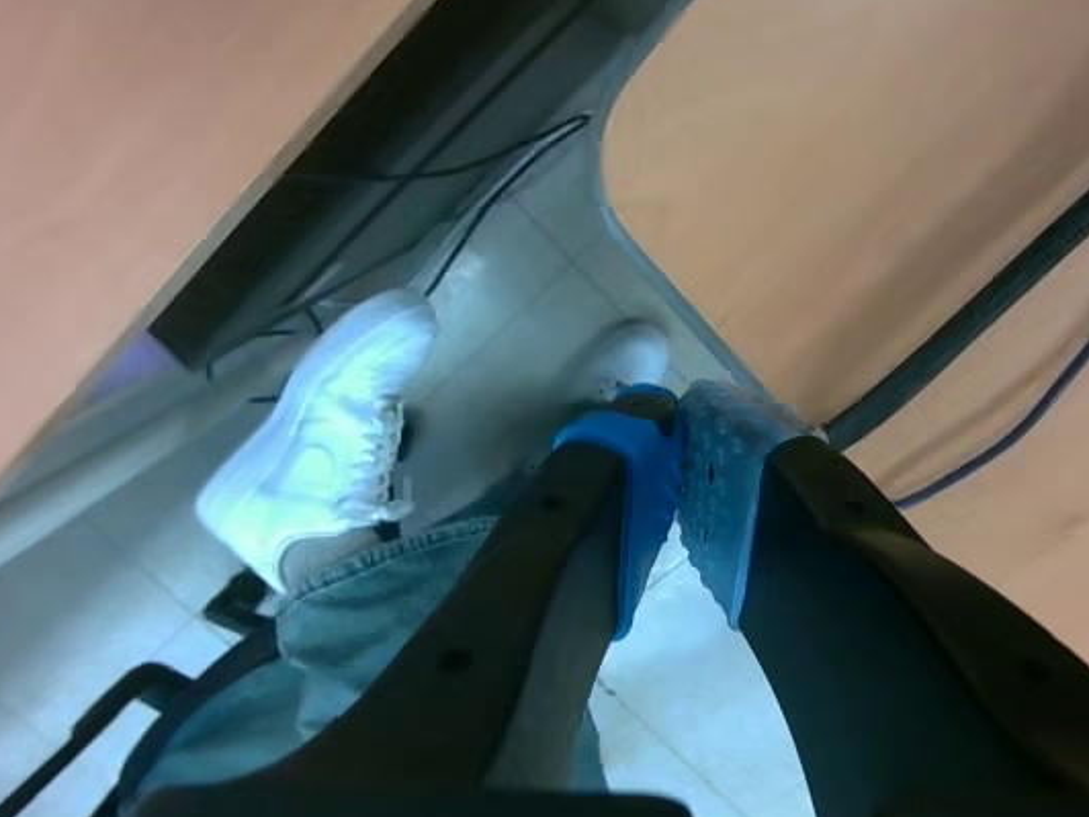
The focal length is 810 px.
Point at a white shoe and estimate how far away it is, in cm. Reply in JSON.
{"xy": [310, 474], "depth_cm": 62.6}
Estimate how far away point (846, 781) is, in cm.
8.5
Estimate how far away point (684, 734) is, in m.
1.279
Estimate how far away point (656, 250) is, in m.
0.358
